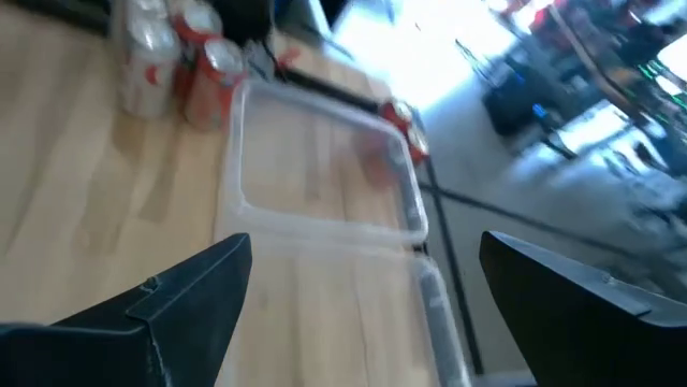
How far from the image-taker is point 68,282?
34.7cm

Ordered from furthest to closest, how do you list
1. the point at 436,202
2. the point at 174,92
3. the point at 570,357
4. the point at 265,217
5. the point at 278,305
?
the point at 436,202, the point at 174,92, the point at 278,305, the point at 265,217, the point at 570,357

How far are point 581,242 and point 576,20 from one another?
1.85m

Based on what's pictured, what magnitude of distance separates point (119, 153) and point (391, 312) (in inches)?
17.30

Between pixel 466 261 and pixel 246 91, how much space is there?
1.90 metres

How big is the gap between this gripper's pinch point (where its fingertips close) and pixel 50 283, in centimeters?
38.3

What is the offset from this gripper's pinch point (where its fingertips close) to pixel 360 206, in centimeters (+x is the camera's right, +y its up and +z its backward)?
(2.1, -0.6, -50.7)

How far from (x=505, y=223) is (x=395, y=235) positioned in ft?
7.56

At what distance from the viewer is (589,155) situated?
3.39 meters

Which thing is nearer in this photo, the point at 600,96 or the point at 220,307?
the point at 220,307

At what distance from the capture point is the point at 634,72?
2.75 m

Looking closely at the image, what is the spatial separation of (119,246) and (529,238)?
267.7 cm

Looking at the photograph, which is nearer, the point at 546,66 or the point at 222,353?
the point at 222,353

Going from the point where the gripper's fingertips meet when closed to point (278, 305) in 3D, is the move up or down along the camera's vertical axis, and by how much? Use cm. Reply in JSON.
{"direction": "down", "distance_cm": 12.7}

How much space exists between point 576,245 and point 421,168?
1.64 meters

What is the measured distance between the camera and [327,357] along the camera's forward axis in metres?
0.45

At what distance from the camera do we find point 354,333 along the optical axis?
0.49 metres

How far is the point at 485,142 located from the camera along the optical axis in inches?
113.76

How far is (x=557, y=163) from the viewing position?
3465mm

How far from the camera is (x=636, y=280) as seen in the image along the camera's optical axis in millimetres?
2486

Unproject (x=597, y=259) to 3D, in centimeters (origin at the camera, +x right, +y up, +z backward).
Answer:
(213.5, -55.9, -288.9)

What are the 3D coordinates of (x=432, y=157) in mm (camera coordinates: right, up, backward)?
(610, 240, -2375)

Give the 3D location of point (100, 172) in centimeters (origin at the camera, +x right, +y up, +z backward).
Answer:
(-29.0, 2.4, -41.4)

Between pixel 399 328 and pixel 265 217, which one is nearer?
pixel 265 217

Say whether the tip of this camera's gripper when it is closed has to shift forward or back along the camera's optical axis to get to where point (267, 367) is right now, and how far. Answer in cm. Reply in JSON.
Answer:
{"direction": "forward", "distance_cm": 29.9}

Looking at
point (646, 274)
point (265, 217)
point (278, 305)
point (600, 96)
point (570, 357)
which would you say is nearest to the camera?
point (570, 357)

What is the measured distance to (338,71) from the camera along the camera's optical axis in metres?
0.79
